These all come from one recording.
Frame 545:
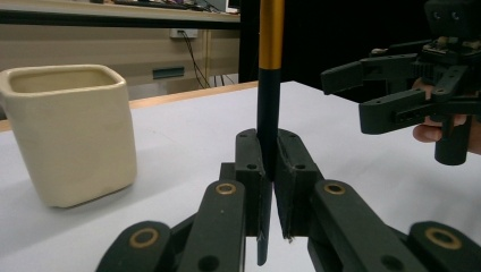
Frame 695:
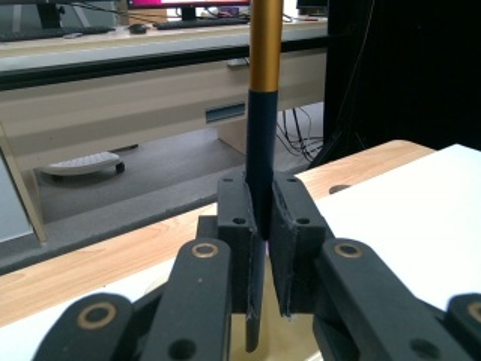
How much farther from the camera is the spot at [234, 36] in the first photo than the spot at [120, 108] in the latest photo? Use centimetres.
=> 49.1 centimeters
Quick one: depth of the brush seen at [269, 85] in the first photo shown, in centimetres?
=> 7.8 centimeters
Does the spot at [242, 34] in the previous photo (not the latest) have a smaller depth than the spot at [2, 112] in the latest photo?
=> no
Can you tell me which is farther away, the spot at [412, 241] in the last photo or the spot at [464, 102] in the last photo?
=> the spot at [464, 102] in the last photo
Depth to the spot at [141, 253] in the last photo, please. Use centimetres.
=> 36.9 centimeters
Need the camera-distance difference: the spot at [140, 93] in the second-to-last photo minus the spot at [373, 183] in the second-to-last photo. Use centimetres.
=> 137.6 centimeters
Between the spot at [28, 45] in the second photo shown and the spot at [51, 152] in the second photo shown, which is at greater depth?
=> the spot at [51, 152] in the second photo shown
